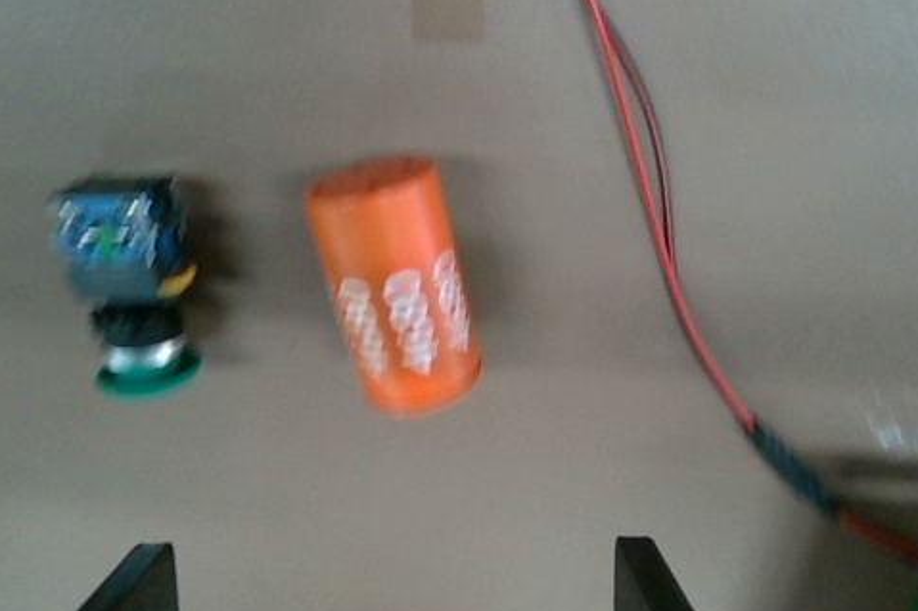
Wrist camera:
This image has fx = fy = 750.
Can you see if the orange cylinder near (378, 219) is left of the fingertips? yes
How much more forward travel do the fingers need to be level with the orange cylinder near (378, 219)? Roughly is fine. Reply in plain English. Along where the gripper points, the separation between its tips and the orange cylinder near (378, 219) is 8 centimetres.
